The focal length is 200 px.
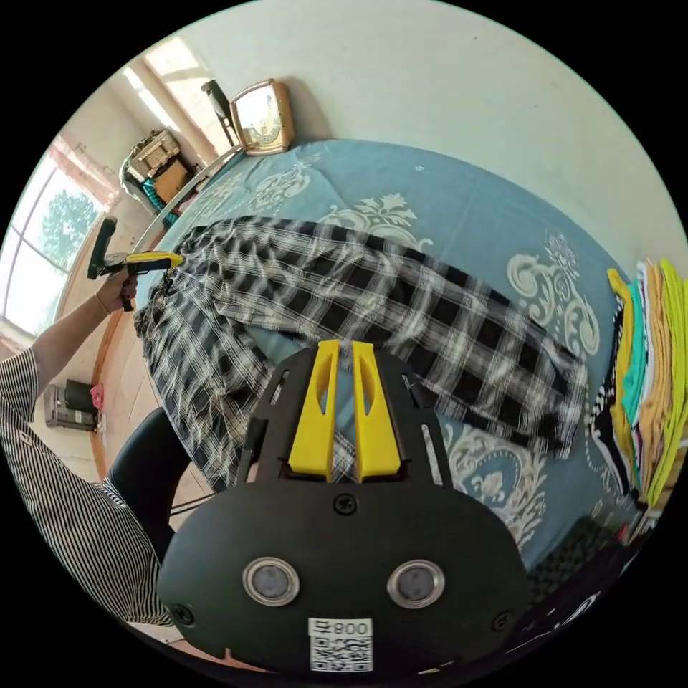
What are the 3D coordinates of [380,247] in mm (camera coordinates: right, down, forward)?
(61, -188, 339)

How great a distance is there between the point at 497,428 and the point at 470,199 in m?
0.469

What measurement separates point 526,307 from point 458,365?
0.174 m

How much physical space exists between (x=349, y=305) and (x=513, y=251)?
1.130 ft

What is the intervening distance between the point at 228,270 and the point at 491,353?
1.890 ft

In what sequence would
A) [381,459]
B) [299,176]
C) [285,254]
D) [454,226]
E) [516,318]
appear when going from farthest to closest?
[299,176] > [285,254] > [454,226] > [516,318] > [381,459]

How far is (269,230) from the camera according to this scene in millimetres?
436

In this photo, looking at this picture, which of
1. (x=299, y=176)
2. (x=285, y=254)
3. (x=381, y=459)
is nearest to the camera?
(x=381, y=459)

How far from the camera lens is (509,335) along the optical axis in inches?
9.99

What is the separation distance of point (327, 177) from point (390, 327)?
490mm

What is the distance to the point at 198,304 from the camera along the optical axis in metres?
0.404

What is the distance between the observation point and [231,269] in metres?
0.429

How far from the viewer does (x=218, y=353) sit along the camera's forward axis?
0.363 m

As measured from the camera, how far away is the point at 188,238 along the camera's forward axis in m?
0.517

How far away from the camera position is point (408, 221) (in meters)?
0.348

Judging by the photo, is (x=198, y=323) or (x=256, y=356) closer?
(x=256, y=356)

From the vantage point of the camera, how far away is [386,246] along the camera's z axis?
334mm

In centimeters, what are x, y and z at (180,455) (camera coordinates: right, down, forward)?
(-42.0, 26.4, 36.2)

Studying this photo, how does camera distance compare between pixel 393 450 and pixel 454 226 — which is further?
pixel 454 226

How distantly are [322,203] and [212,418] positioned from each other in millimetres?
538

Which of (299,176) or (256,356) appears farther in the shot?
(299,176)

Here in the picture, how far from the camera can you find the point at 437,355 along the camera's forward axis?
27.4 cm

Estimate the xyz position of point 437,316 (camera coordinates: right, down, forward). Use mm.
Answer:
(140, -53, 290)
